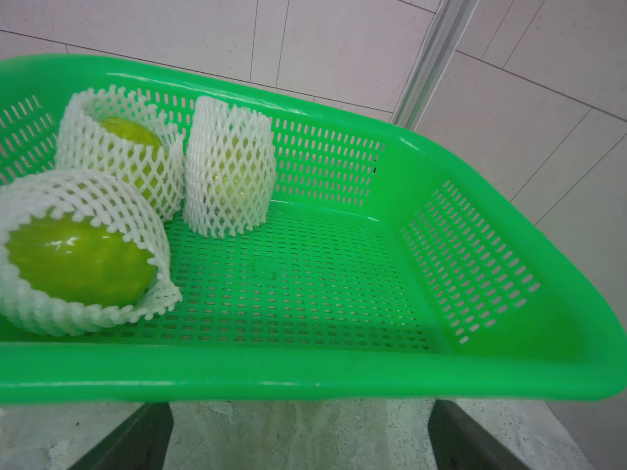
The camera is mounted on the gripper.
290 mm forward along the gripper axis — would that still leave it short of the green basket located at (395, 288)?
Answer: no
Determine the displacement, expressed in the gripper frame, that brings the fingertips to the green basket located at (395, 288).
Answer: 88 mm to the right / 50 mm down / 152 mm forward
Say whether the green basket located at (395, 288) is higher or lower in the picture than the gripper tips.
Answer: higher
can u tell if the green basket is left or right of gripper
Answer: right
